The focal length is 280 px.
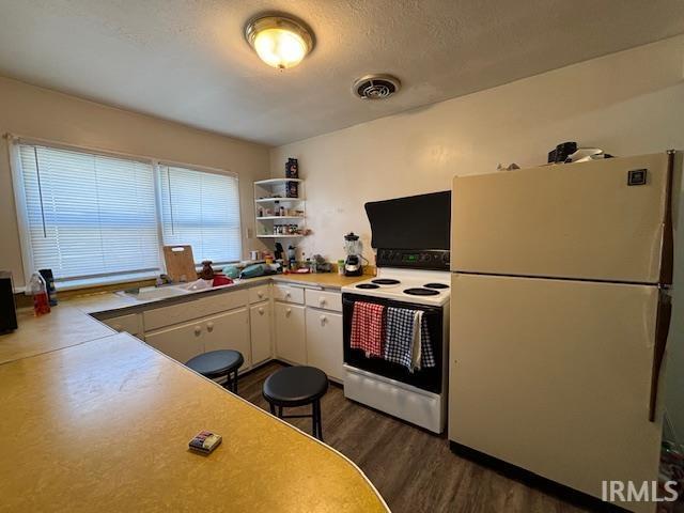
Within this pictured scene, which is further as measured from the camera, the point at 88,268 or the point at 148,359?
the point at 88,268

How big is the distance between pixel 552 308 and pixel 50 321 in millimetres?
2660

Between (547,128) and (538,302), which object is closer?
(538,302)

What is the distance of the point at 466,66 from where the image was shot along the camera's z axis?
177 cm

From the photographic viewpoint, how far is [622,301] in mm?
1206

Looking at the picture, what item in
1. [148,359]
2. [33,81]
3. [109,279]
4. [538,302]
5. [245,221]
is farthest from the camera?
[245,221]

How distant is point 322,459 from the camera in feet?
2.04

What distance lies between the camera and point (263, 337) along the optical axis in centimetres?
273

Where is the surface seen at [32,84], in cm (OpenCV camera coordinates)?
(-209, -116, 189)

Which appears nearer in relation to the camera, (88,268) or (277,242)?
(88,268)

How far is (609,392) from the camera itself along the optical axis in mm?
1246

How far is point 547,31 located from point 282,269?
276 cm

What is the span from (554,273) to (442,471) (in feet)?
4.05

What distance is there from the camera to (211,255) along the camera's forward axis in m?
3.01

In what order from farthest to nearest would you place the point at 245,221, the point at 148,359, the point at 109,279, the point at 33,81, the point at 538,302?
the point at 245,221
the point at 109,279
the point at 33,81
the point at 538,302
the point at 148,359

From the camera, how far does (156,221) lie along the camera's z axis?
258 centimetres

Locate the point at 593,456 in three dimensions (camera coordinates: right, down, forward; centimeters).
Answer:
(117, 93, 130)

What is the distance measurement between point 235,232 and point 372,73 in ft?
7.21

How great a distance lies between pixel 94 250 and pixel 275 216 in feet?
5.35

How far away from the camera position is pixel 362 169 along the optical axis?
2.76 metres

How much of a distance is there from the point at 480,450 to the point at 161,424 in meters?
1.66

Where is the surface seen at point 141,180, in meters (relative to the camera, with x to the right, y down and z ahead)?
(-1.76, -0.67, 2.46)

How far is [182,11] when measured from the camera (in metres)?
1.26
